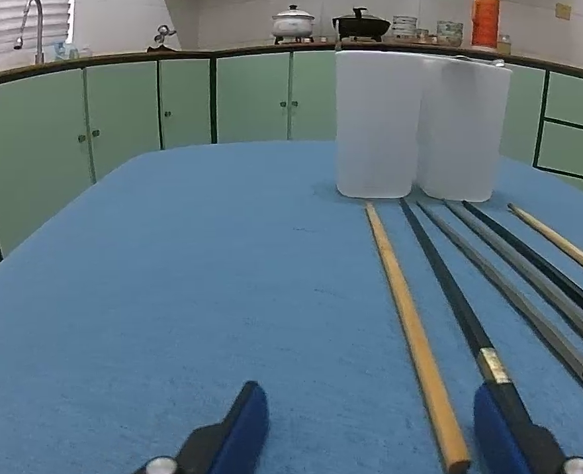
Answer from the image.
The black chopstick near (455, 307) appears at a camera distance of 17.0 cm.
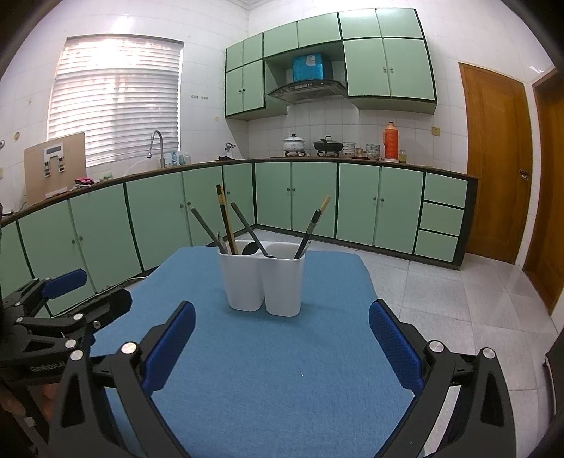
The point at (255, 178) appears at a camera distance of 226.5 cm.
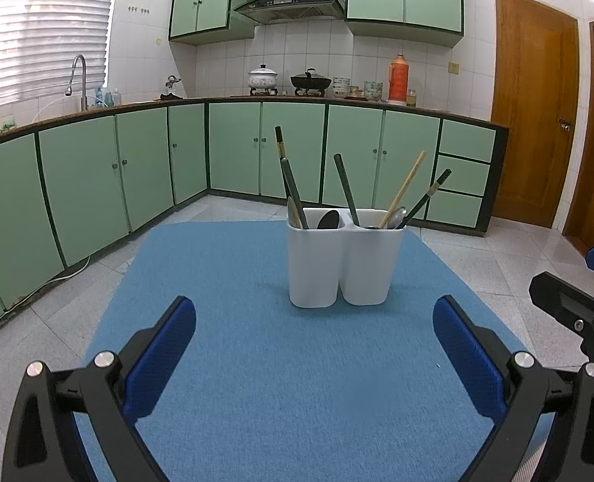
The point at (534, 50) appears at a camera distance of 135.8 cm.
